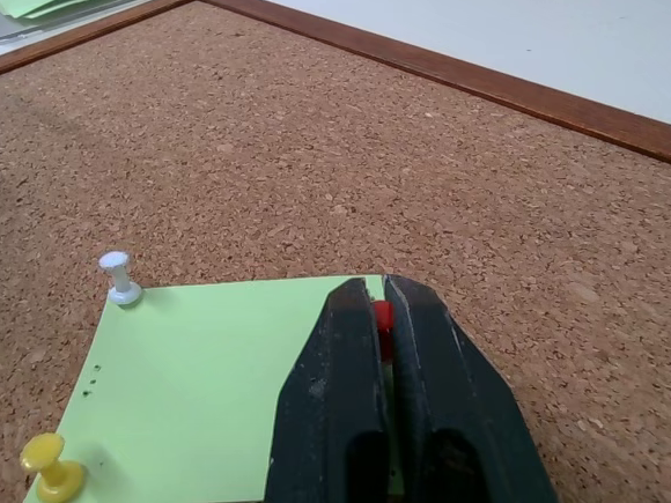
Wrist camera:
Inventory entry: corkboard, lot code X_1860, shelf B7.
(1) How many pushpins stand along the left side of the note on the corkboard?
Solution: There are two pushpins along the left side of the note.
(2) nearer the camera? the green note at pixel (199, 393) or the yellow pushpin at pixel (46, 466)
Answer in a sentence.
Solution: Pretty sure it's the yellow pushpin.
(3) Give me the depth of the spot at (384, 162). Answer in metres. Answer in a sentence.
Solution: The camera is 0.15 m from the spot at (384, 162).
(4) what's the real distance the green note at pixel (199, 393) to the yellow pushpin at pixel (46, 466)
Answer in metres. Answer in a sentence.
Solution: They're about 0.03 m apart.
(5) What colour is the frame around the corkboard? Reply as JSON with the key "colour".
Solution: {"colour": "brown"}
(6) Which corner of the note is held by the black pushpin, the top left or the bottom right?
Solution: Top left, but that pushpin is white.
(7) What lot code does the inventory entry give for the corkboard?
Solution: X_1860
